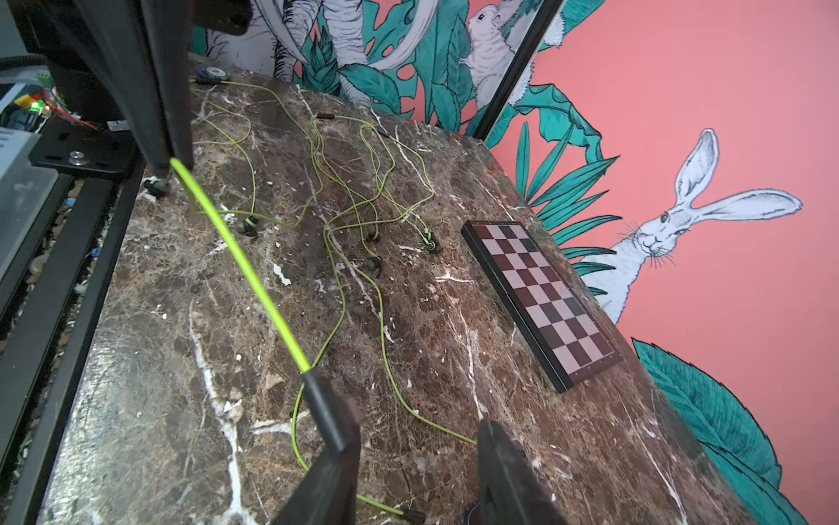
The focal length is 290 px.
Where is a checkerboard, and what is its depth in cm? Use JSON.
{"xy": [572, 348], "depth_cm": 41.3}
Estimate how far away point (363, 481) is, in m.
0.244
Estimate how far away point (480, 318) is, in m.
0.415
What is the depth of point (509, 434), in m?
0.326
